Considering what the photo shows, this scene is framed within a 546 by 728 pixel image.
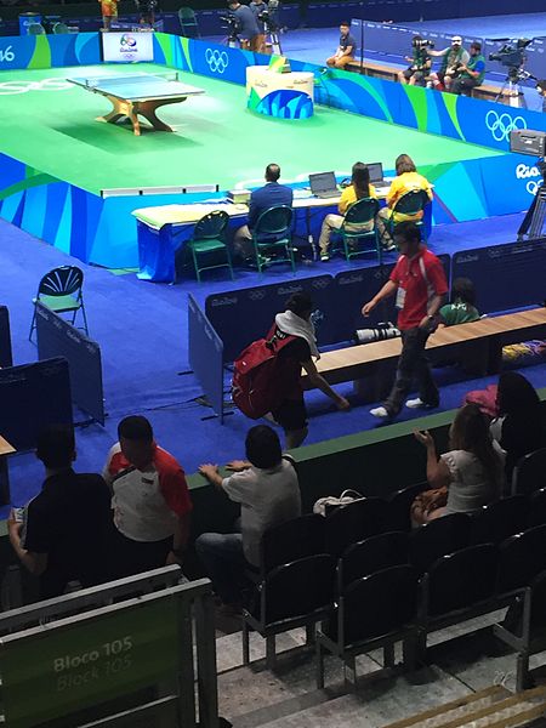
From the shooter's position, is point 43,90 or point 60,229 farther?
point 43,90

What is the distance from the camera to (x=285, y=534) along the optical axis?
592 cm

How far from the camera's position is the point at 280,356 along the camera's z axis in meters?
8.09

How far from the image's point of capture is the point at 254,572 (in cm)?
620

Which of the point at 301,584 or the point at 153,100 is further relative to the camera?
the point at 153,100

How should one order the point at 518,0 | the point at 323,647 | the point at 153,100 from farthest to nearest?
the point at 518,0, the point at 153,100, the point at 323,647

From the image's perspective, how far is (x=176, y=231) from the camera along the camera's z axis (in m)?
12.9

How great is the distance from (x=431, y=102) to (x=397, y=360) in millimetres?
10094

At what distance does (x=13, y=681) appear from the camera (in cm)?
414

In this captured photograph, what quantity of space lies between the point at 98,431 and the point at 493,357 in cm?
361

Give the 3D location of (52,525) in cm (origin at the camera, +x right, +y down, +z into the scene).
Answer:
(-99, 73, 532)

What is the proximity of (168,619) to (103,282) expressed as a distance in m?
8.98

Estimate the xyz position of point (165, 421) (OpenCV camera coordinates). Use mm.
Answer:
(-876, 470, 9633)

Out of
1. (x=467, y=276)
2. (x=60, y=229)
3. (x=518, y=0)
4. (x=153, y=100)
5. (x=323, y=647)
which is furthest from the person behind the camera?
(x=518, y=0)

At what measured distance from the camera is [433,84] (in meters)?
21.8

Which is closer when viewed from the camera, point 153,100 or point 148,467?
point 148,467

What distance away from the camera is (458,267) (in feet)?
37.8

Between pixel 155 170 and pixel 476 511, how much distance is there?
11.4 metres

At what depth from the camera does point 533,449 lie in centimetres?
713

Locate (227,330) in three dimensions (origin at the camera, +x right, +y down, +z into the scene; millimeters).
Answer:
(-400, -293, 10383)

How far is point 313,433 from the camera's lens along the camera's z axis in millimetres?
9555

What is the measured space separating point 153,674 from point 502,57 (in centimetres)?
1808

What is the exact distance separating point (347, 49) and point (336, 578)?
19537 mm
